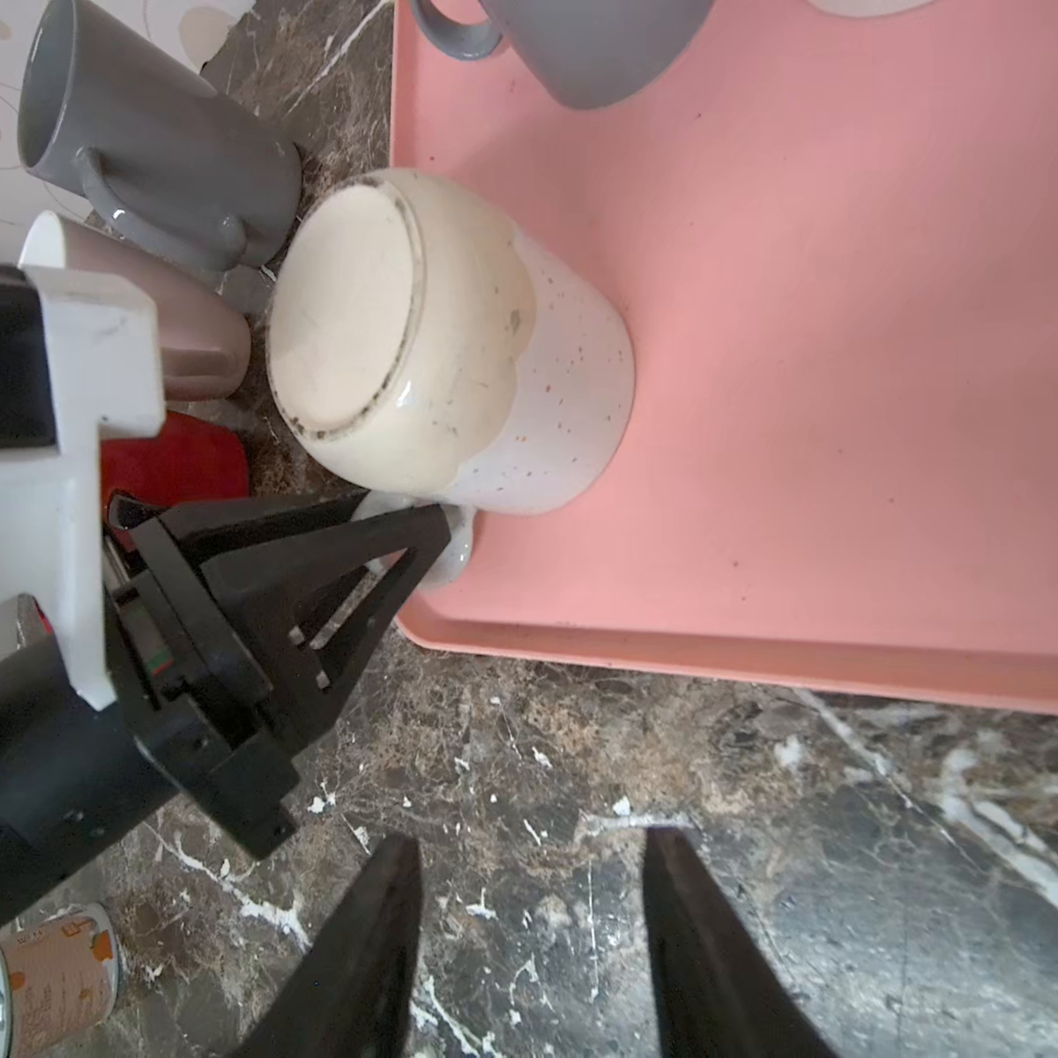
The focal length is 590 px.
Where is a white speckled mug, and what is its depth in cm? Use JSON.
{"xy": [448, 350], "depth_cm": 15.0}
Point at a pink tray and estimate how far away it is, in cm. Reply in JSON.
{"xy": [924, 233], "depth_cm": 16.4}
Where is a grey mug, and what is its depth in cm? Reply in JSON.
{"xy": [130, 134], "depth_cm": 28.1}
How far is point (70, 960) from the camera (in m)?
0.407
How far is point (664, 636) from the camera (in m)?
0.199
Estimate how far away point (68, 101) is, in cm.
26.3
